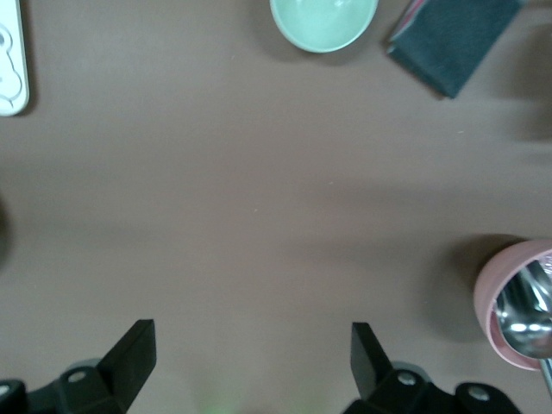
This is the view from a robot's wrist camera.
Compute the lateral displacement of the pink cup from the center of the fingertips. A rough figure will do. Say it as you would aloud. right by thirty-four centimetres
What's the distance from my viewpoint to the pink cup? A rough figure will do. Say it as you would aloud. forty-five centimetres
